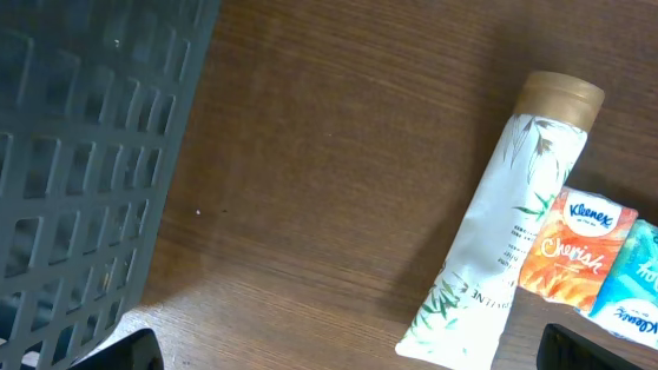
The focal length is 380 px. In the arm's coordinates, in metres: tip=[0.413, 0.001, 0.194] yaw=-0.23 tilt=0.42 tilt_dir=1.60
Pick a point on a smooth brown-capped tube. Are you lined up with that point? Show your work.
Smooth brown-capped tube: pixel (505, 237)
Going straight down, the gripper lands at: (379, 243)
Error right in the picture ≈ 0.082 m
Error up in the picture ≈ 0.012 m
Picture right, in the arm's axes = (cos(yaw), sin(yaw)) = (cos(-0.23), sin(-0.23)) = (0.974, -0.228)
Picture up, in the arm's axes = (-sin(yaw), cos(yaw)) = (0.228, 0.974)
Move = error right × picture right + error up × picture up = 0.082 × (0.974, -0.228) + 0.012 × (0.228, 0.974) = (0.083, -0.007) m
Target = tip + move = (0.413, 0.001) + (0.083, -0.007) = (0.496, -0.006) m
Length of the move = √(0.083² + (-0.007)²) = 0.083 m
Lined up (within 0.02 m)? 0.083 ≥ 0.02, so no
